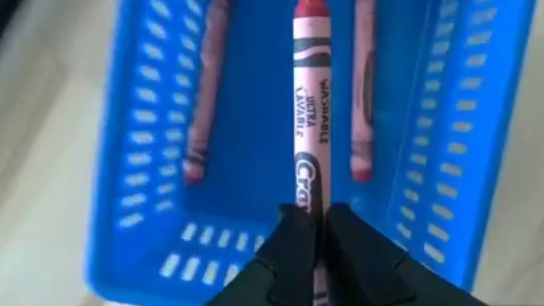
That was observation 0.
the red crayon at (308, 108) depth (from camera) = 9.6 cm.
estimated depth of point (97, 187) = 12.6 cm.
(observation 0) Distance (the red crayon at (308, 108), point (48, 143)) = 13.7 cm.
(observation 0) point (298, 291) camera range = 6.4 cm.
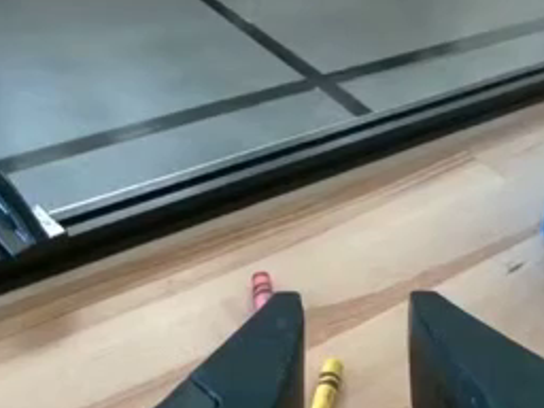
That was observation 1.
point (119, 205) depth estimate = 34.6 cm.
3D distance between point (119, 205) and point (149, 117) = 177.4 cm.
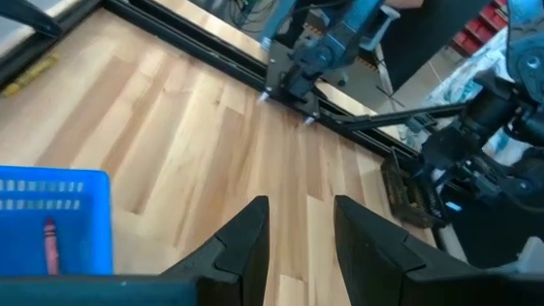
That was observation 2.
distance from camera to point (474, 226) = 86.8 cm.
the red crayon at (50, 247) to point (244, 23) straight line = 263.0 cm.
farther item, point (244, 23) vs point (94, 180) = Point (244, 23).
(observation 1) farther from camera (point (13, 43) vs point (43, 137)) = Point (13, 43).
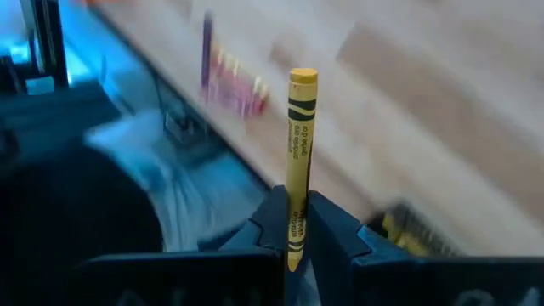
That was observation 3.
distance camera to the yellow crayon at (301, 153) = 8.8 cm.
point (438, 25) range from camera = 20.1 cm.
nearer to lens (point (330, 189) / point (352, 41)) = Point (352, 41).
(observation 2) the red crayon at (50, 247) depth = 27.5 cm.
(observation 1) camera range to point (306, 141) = 39.9 cm.
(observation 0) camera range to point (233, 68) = 17.5 cm.
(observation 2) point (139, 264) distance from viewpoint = 31.3 cm.
